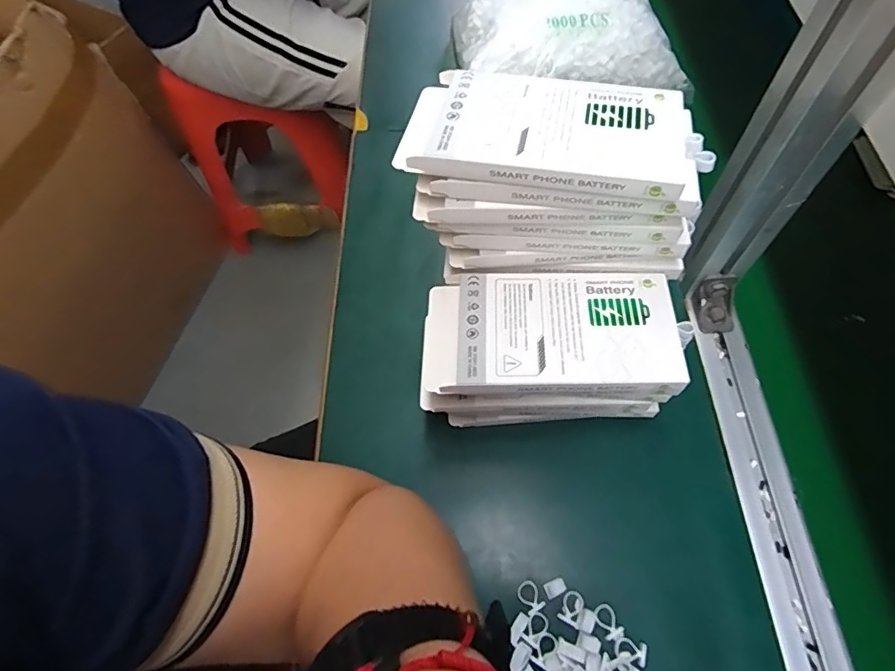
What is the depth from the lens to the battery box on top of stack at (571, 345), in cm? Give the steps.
Edges: (424, 336), (679, 336)
Physical size across the view ≈ 15.8 cm
Apparent size = 679 − 424 = 255 px
Focal length ≈ 490 px
Depth = focal length × physical size ÷ apparent size = 490 × 15.8 ÷ 255 = 30.4 cm
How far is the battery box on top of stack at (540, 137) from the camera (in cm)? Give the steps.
Edges: (409, 120), (684, 150)
Physical size across the view ≈ 15.2 cm
Apparent size = √((684 − 409)² + (150 − 120)²) = 277 px
Depth = focal length × physical size ÷ apparent size = 490 × 15.2 ÷ 277 = 26.9 cm
